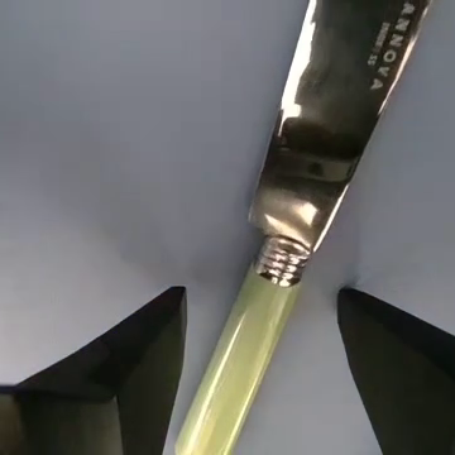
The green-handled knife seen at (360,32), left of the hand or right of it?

Right.

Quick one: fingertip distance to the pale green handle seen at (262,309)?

Approx. 3mm.

